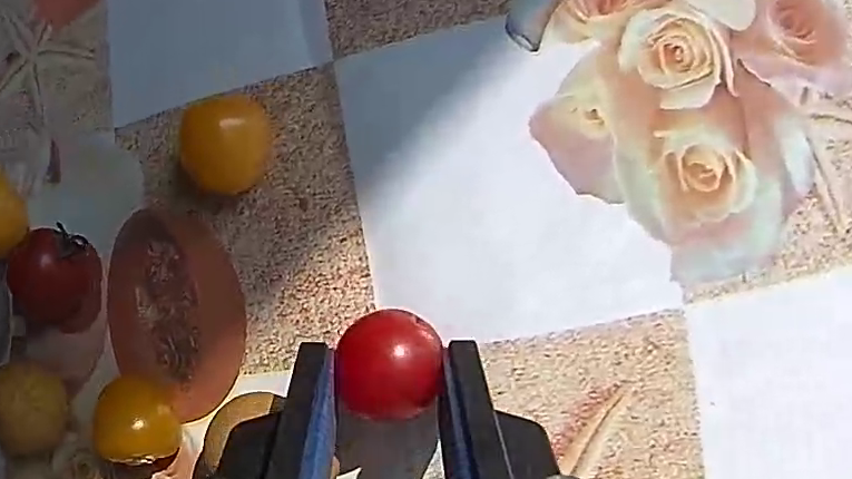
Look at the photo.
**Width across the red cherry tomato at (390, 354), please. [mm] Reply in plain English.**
Approximately 18 mm.

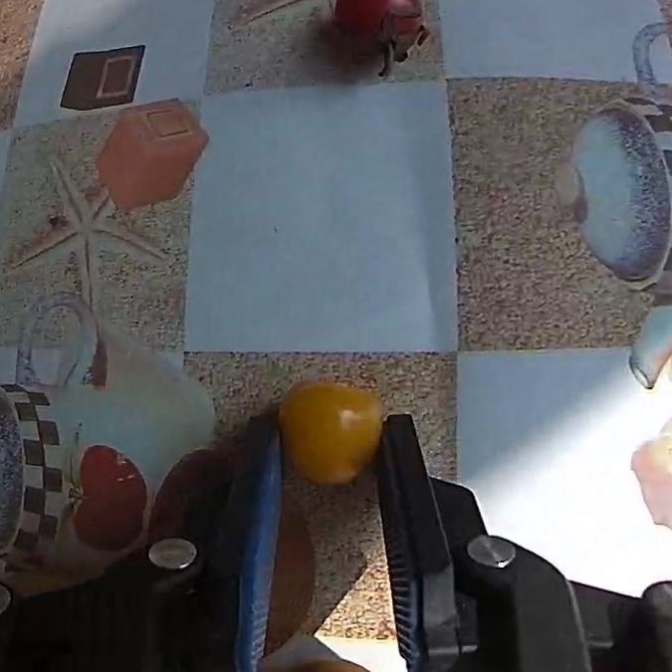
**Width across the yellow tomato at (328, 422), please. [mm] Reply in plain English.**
Approximately 19 mm.

